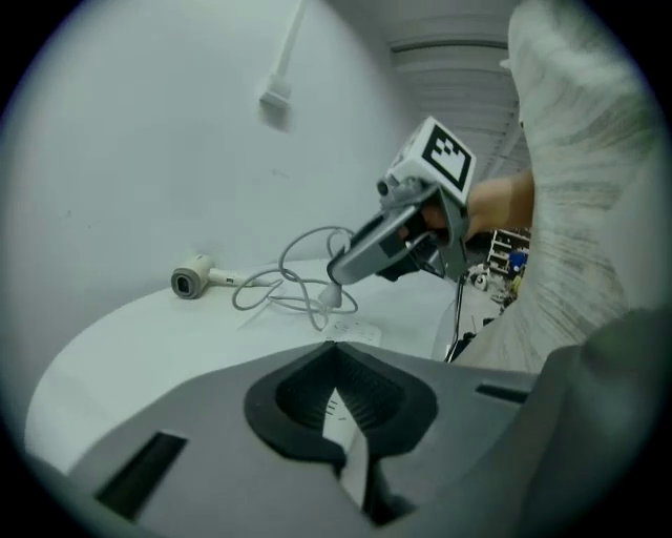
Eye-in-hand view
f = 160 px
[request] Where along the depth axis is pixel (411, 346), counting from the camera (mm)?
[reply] 239
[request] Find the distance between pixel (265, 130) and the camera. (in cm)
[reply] 37.1
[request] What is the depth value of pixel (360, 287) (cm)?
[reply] 45.1
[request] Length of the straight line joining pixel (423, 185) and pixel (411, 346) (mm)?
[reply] 243
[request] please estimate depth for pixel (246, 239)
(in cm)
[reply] 45.0
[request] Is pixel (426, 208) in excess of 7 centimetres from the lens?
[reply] yes
